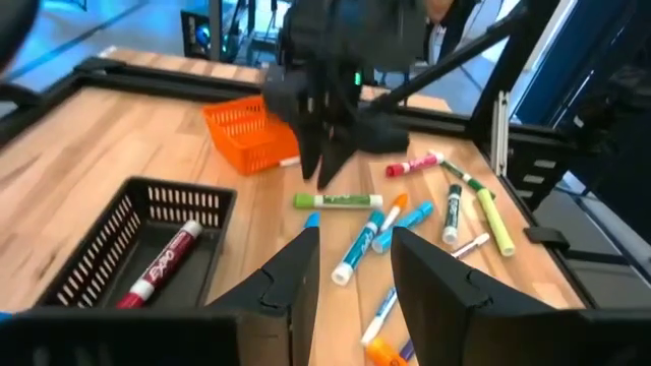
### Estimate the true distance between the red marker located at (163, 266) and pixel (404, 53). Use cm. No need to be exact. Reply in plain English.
In the real scene, the red marker located at (163, 266) and pixel (404, 53) are separated by 28 cm, point to point.

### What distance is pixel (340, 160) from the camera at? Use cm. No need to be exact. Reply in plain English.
Measured from the camera, pixel (340, 160) is 37 cm away.

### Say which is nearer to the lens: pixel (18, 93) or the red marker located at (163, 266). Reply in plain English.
Of pixel (18, 93) and the red marker located at (163, 266), the camera is closer to the red marker located at (163, 266).

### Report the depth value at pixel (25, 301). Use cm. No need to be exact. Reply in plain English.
From the viewpoint of this photo, pixel (25, 301) is 28 cm away.

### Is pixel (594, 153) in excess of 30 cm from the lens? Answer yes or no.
yes

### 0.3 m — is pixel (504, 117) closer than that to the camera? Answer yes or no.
no

